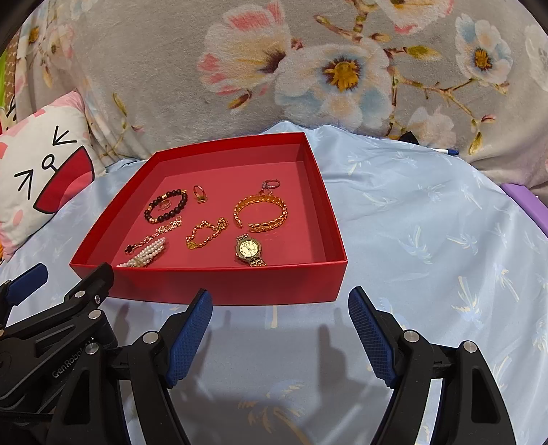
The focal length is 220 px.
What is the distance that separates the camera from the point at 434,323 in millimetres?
126

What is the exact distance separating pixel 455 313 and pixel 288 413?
0.149m

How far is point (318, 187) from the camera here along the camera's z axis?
0.719 ft

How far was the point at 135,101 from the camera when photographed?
37.2 centimetres

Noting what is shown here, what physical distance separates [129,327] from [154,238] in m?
0.112

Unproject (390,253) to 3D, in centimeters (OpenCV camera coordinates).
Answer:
(11.3, 2.9, 19.3)

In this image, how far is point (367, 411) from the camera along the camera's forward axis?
0.290ft

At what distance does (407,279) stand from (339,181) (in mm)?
169

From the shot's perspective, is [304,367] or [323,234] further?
[323,234]

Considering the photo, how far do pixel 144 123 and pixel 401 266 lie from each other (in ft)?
1.796

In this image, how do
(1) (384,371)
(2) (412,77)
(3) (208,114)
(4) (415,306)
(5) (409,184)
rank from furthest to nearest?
(3) (208,114) > (2) (412,77) > (5) (409,184) > (4) (415,306) > (1) (384,371)

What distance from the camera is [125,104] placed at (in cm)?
37.5

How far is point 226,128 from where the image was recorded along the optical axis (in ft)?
1.420

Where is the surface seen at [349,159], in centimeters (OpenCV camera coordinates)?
(11.2, -9.6, 31.3)

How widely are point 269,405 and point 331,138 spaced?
0.377 m

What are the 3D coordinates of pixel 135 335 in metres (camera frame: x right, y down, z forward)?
(-0.114, 0.089, 0.139)

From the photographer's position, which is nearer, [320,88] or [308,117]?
[320,88]

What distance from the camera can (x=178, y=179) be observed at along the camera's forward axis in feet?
1.087

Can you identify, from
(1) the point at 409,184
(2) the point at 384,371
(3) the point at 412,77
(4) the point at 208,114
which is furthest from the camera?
(4) the point at 208,114

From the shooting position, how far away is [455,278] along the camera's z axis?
0.155m

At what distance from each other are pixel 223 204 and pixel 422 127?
1.378ft

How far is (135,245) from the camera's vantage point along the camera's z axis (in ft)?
0.730

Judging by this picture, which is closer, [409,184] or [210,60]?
[409,184]
